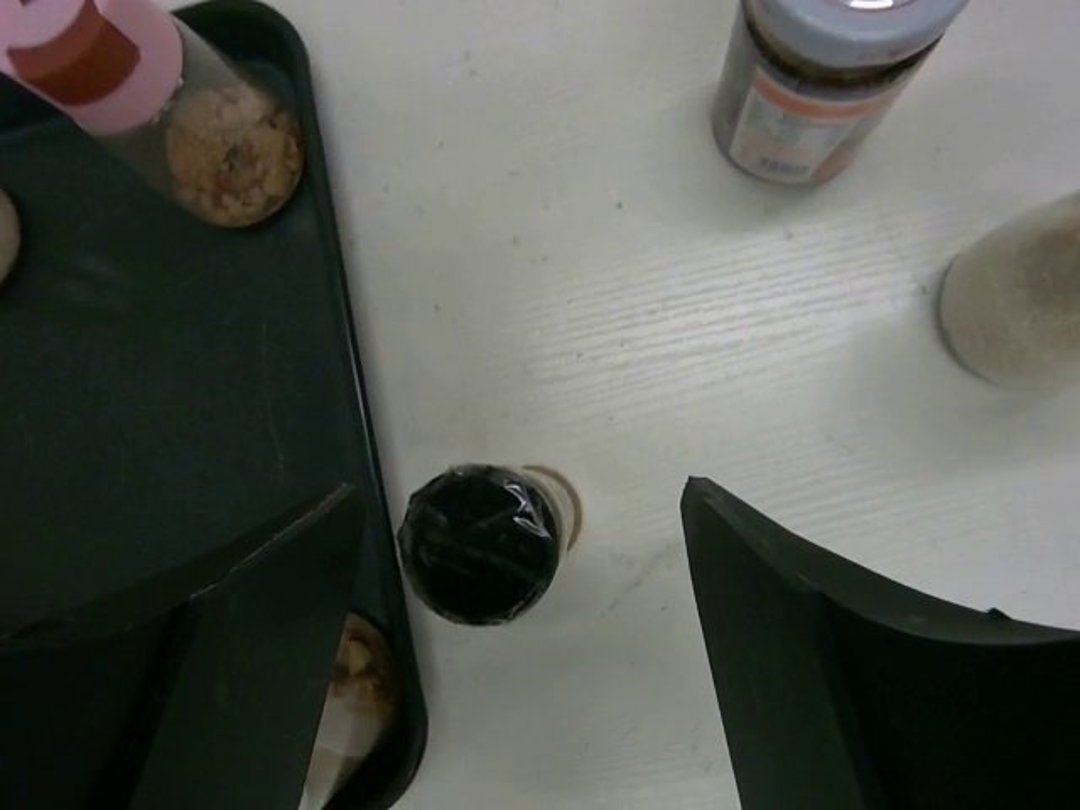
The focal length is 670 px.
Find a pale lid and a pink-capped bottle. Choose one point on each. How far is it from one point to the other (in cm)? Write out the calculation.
Pale lid: pixel (831, 32), depth ≈ 17.7 cm
Pink-capped bottle: pixel (208, 135), depth ≈ 24.1 cm
Gap across the image ≈ 20.1 cm
Depth gap = 24.1 − 17.7 = 6.4 cm
Total distance = √(gap across the image² + depth gap²) = √(20.1² + 6.4²) = 21.1 cm
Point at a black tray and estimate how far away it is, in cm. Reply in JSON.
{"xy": [181, 400], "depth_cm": 29.5}
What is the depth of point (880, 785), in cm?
6.7
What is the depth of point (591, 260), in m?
0.28
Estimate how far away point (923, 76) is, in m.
0.27
